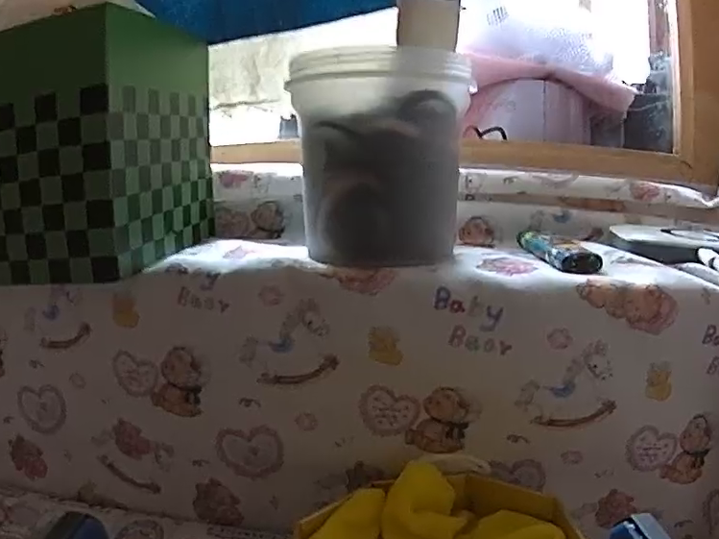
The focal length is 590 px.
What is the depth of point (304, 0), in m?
0.28
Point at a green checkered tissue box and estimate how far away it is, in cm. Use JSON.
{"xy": [46, 151], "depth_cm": 23.4}
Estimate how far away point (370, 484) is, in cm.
27.8
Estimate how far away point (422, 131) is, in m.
0.26
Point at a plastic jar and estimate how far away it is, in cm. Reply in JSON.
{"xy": [376, 112], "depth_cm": 25.2}
